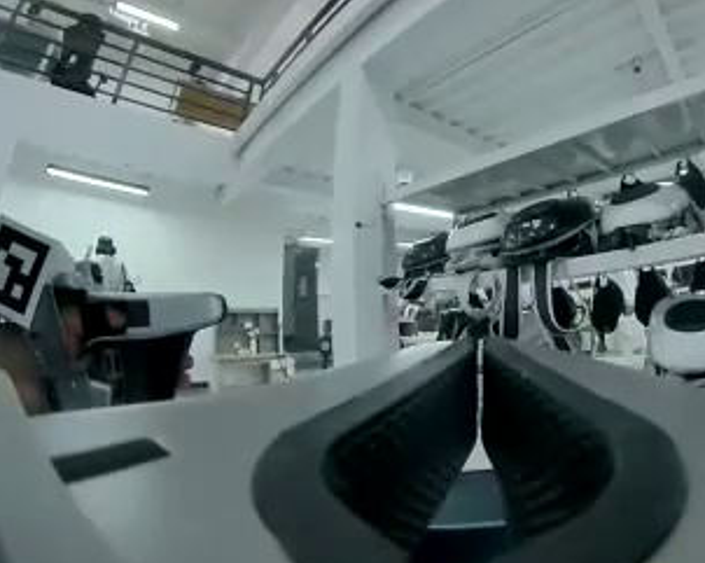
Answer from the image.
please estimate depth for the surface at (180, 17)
14.6 feet

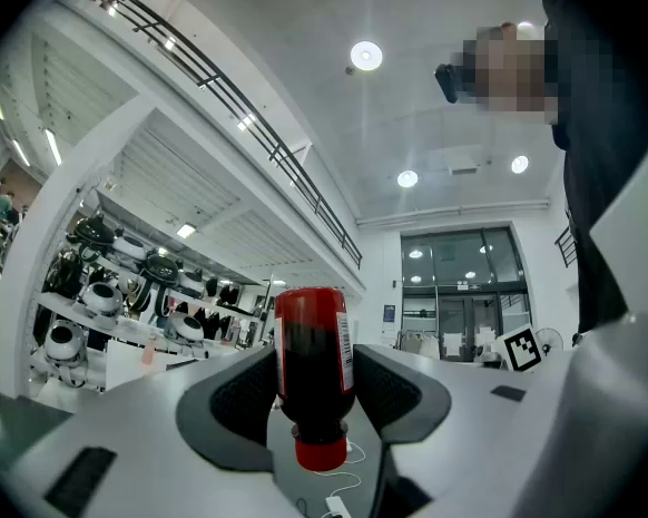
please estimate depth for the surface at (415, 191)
13.6 feet

